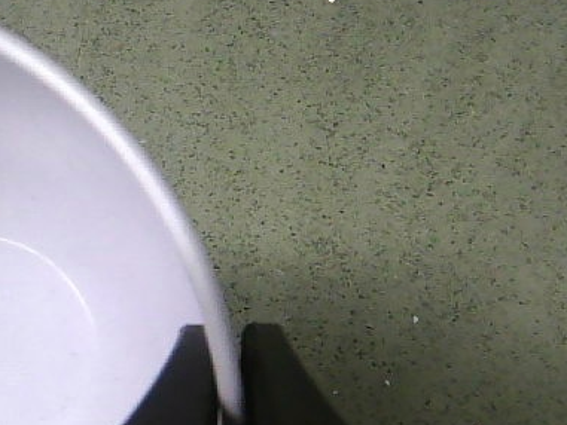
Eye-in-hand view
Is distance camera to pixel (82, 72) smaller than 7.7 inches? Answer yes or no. no
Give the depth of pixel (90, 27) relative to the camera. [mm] 481 millimeters.
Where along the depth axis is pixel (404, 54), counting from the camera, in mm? Depth: 479 millimeters.
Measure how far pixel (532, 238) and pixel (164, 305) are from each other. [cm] 32.0 centimeters
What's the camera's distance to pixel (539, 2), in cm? Roughly 50.3 centimeters.
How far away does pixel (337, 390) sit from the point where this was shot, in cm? I'd estimate 37.5 centimeters.
